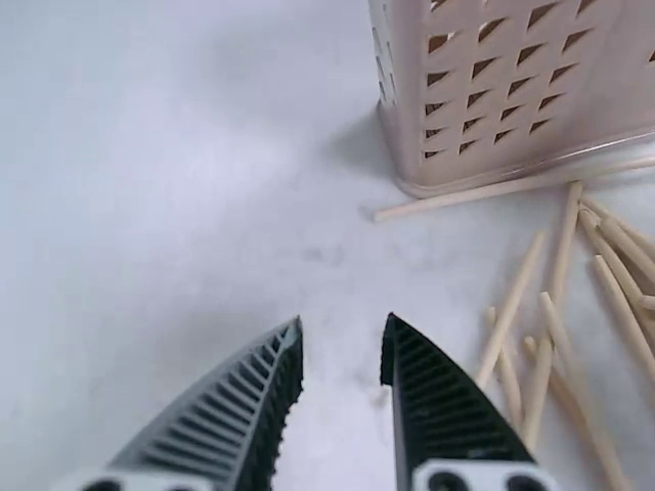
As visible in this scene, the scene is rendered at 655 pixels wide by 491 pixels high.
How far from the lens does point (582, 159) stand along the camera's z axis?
21.8cm

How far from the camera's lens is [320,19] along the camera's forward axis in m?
0.278

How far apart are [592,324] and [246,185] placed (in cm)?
17.4

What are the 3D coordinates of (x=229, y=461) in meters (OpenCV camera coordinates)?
(-0.017, 0.037, 0.080)

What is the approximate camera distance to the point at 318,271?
22.0cm

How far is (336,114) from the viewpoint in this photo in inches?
9.90

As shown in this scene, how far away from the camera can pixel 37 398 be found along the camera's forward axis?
0.727 feet

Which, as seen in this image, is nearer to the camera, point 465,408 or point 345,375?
point 465,408

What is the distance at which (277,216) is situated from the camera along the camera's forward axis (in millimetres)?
235

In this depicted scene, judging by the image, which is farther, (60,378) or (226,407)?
(60,378)

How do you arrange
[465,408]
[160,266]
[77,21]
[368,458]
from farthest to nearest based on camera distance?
[77,21]
[160,266]
[368,458]
[465,408]

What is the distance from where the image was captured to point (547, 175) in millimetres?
218

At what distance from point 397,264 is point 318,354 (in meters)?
0.055

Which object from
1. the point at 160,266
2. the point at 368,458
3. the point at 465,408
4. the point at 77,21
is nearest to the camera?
the point at 465,408

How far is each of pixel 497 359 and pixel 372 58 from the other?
0.566 feet

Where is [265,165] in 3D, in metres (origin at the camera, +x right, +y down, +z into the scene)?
(-0.034, -0.044, 0.248)

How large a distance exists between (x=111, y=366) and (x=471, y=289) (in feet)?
0.563

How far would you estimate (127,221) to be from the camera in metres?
0.250

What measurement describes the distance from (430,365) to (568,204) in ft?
0.461

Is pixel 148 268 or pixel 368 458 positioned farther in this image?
pixel 148 268

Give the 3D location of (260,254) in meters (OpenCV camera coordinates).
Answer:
(-0.034, 0.004, 0.229)

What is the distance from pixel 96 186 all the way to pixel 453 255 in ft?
0.651

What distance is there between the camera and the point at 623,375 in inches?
7.19
